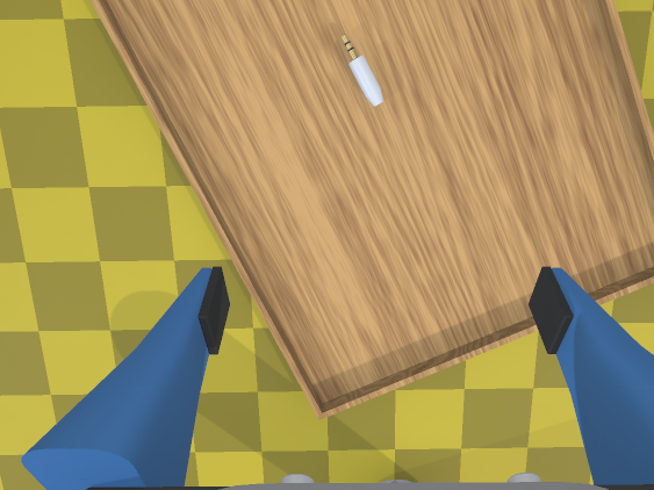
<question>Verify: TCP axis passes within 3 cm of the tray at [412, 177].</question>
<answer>No</answer>
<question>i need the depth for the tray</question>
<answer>The depth is 27.7 cm.</answer>
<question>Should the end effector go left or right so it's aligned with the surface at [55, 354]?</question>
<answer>Easy: left.</answer>
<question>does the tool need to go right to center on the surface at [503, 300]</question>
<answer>Yes</answer>
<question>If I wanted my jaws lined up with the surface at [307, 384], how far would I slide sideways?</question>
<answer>3.4 cm left, more or less.</answer>
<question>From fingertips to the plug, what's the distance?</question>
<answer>15.9 cm.</answer>
